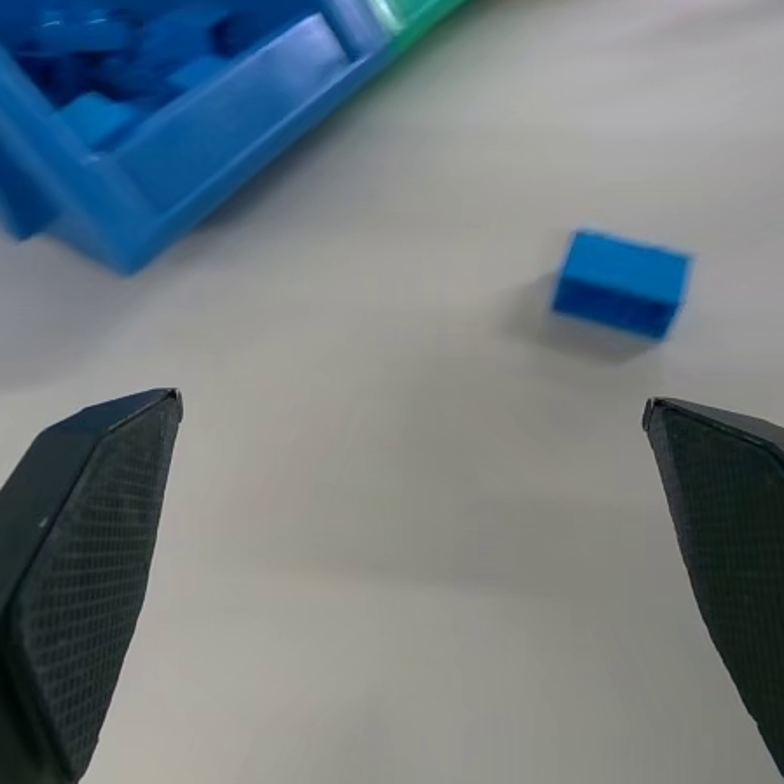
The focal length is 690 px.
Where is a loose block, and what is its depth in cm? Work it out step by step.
Pixel: (624, 283)
Opposite edges: (562, 267), (681, 301)
Apparent span = √((681 - 562)² + (301 - 267)²) = 124 px
Actual span ≈ 3.1 cm
Distance = focal length × actual span / apparent span = 690 × 3.1 / 124 = 17.2 cm
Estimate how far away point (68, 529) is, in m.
0.07
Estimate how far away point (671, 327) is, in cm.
18.7
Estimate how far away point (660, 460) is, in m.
0.10
